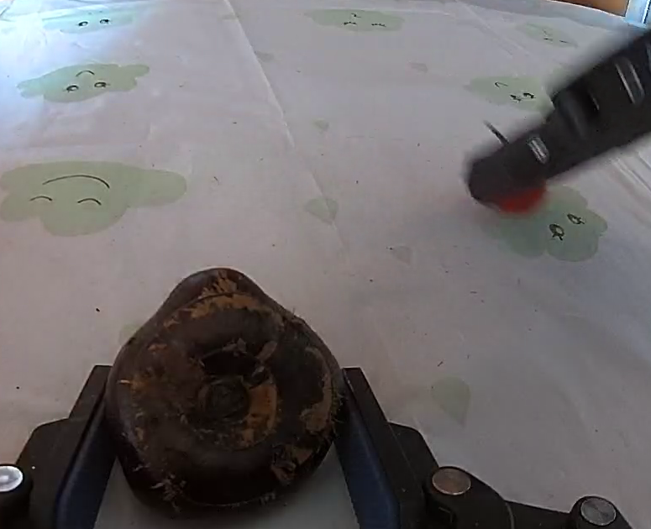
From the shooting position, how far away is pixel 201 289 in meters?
0.099

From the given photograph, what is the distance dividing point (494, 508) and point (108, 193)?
15.3cm

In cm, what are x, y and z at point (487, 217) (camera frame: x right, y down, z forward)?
(6.2, -1.7, 18.9)

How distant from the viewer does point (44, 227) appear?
0.151 metres

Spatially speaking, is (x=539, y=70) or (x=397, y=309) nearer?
(x=397, y=309)

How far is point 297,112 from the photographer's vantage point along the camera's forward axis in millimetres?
223

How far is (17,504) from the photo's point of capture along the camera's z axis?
6.3 centimetres

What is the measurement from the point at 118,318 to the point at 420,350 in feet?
0.273

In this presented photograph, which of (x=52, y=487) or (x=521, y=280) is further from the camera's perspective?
(x=521, y=280)

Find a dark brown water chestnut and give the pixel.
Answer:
(221, 390)

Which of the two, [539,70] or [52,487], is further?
[539,70]

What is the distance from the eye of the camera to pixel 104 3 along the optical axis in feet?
1.005

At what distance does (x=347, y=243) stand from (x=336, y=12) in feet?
0.771

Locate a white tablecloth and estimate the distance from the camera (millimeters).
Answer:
(230, 163), 190 millimeters

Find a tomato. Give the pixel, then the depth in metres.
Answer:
[521,201], 0.172 metres

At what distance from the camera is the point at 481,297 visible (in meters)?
0.159

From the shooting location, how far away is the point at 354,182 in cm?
19.1

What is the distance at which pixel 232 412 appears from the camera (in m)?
0.093

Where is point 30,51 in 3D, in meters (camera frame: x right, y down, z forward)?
(-0.166, -0.125, 0.244)

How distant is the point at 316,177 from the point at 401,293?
6.0 cm
